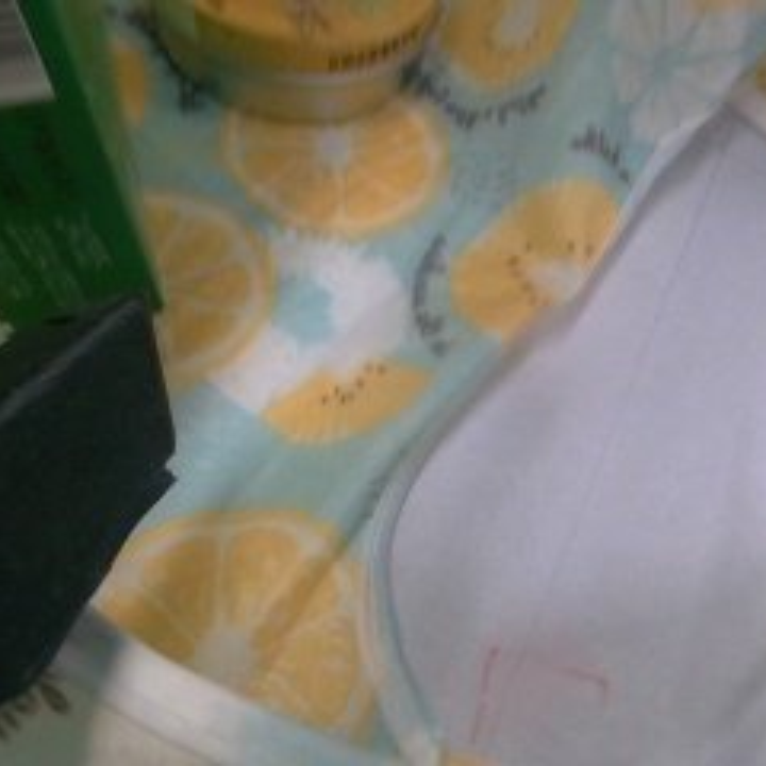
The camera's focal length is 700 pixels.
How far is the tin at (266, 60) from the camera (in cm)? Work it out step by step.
Real size ≈ 5.5 cm
Edge pixels: (177, 60), (413, 60)
Size in pixels = 413 − 177 = 236 px
Distance from the camera = focal length × real size ÷ size in pixels = 700 × 5.5 ÷ 236 = 16.3 cm
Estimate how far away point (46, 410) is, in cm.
6.5
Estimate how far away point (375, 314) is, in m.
0.15
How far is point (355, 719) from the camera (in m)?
0.12
